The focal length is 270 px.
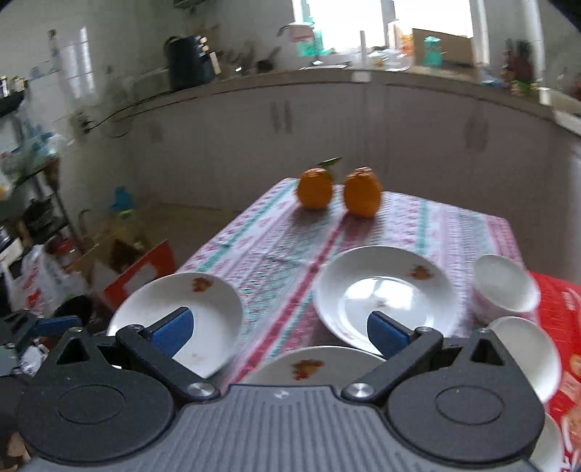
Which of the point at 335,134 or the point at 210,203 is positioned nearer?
the point at 335,134

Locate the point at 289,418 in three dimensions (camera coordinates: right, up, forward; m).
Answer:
(0.002, -0.035, 0.048)

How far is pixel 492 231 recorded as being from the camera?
42.4cm

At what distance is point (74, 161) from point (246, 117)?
112.0 centimetres

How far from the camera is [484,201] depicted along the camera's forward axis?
2.935ft

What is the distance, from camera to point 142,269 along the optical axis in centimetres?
83.1

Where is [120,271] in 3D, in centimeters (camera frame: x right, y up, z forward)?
(-70.6, -9.6, 103.3)

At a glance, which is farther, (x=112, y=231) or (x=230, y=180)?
(x=230, y=180)

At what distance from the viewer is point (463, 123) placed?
779mm

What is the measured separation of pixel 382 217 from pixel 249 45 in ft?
4.920

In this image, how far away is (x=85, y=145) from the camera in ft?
4.205

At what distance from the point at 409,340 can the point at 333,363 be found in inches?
6.78

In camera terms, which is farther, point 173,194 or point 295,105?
point 173,194

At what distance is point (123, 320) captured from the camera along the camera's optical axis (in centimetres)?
30.4

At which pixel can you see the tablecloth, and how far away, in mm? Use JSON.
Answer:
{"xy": [276, 251], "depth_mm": 439}

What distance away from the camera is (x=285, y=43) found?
126.2 centimetres

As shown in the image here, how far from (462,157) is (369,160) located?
1.311ft

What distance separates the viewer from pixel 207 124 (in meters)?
1.256
